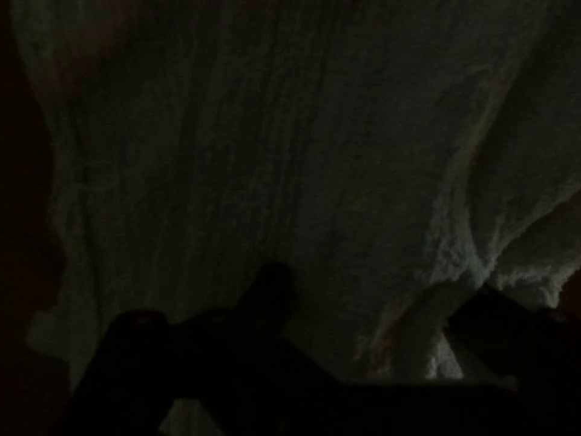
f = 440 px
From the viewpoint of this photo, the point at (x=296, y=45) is 5.4 inches away.
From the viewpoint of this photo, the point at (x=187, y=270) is 6.0 inches away.
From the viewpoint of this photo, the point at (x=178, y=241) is 6.0 inches away.
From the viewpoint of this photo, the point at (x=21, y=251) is 6.0 inches away.
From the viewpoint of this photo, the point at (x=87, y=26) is 5.3 inches away.
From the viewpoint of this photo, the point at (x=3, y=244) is 6.0 inches away.
